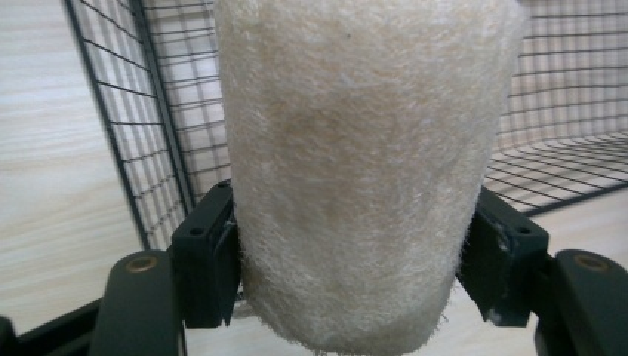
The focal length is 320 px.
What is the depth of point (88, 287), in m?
0.185
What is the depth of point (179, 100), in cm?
18.1
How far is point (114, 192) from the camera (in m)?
0.181
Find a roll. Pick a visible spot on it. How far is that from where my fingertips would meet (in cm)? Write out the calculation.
Where the fingertips would meet: at (341, 199), depth ≈ 11.4 cm
Roll: at (356, 171), depth ≈ 5.2 cm
Forward = object depth - fingertip depth = 5.2 - 11.4 = -6.2 cm
Right of the fingertips ≈ -0.3 cm
Down from the fingertips ≈ -0.9 cm
Straight-line distance = sqrt(forward^2 + right^2 + down^2) = sqrt((-6.2)^2 + (-0.3)^2 + (-0.9)^2) = 6.3 cm
